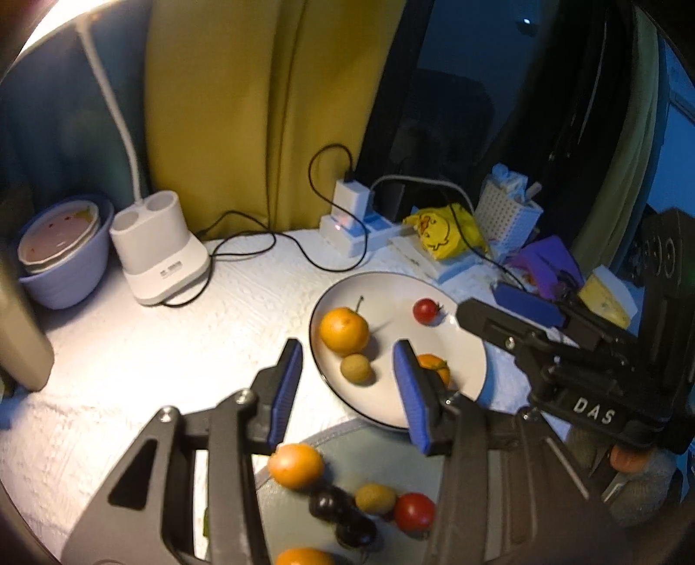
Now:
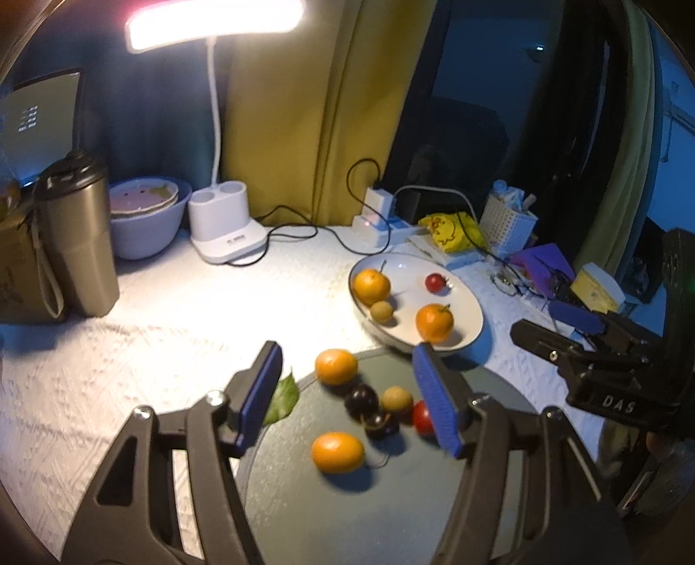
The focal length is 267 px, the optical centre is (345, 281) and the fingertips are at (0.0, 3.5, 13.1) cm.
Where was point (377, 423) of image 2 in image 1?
[351, 532]
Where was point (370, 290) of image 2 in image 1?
[343, 340]
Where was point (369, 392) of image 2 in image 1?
[339, 499]
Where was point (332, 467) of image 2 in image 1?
out of view
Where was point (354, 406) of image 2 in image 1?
[321, 515]
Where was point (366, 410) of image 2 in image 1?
[336, 519]
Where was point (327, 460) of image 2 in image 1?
out of view
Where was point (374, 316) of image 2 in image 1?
[346, 375]
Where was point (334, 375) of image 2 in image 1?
[295, 480]
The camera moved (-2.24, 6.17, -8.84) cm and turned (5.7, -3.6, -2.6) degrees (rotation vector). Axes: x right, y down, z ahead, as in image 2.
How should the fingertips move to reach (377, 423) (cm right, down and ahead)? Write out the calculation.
Same point in image 1: (351, 532)
Lens distortion: too large to triangulate
Depth by eye ≈ 18.2 cm
Right of the camera ≈ 2.4 cm
Down from the camera ≈ 10.8 cm
From the fingertips = (right, down, depth) − fingertips = (2.4, 10.8, 18.2) − (0.0, 3.5, 13.1) = (2.4, 7.3, 5.1) cm
If I closed now, would that point be between the fingertips? no
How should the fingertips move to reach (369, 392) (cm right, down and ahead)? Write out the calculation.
Same point in image 1: (339, 499)
Lens distortion: too large to triangulate
Depth by eye ≈ 20.1 cm
Right of the camera ≈ 1.9 cm
Down from the camera ≈ 8.9 cm
From the fingertips = (right, down, depth) − fingertips = (1.9, 8.9, 20.1) − (0.0, 3.5, 13.1) = (1.9, 5.4, 7.0) cm
If I closed now, would that point be between the fingertips? no
